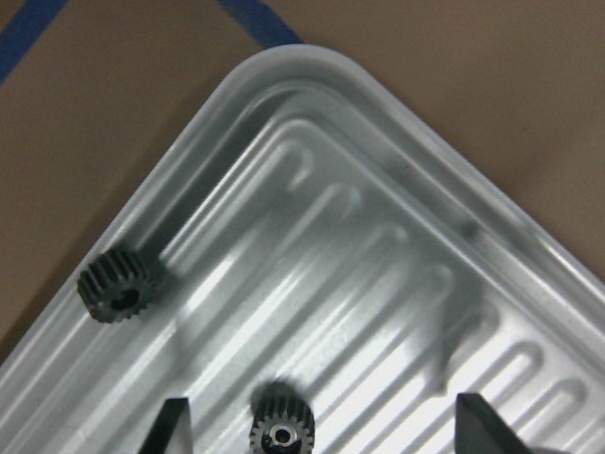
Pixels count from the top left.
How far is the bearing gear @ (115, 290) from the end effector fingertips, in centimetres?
8.0 centimetres.

